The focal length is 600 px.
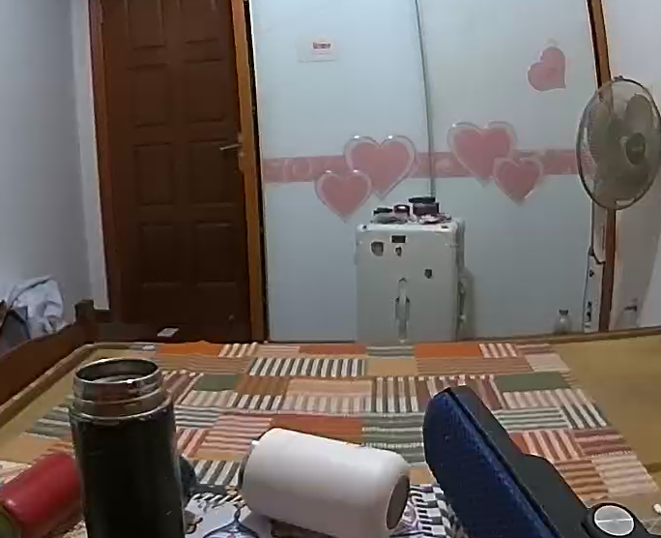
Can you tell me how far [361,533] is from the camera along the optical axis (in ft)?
1.538

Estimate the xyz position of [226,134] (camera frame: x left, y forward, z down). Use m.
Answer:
(0.522, 2.983, -0.686)

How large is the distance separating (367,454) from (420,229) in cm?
161.5

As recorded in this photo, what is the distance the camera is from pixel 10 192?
2274mm

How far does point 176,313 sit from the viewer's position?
3176 mm

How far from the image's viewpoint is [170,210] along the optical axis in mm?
3074

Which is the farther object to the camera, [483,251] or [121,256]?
[121,256]

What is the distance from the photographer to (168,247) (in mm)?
3112

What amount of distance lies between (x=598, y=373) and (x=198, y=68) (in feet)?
7.995

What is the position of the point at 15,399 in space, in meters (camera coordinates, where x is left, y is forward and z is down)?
(0.700, 1.206, 0.311)

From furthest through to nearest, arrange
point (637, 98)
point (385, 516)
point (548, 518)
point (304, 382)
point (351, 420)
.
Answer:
point (637, 98) > point (304, 382) > point (351, 420) > point (385, 516) > point (548, 518)

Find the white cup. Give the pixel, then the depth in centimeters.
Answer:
(330,487), 47.6 centimeters

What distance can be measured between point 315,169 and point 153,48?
1.250 m

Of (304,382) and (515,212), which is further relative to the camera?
(515,212)

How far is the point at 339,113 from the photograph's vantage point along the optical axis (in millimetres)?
2377

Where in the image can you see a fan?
(619, 158)

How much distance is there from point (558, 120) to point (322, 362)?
1.523 metres

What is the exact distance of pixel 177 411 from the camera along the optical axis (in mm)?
1221

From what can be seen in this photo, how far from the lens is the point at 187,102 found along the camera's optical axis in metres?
2.961
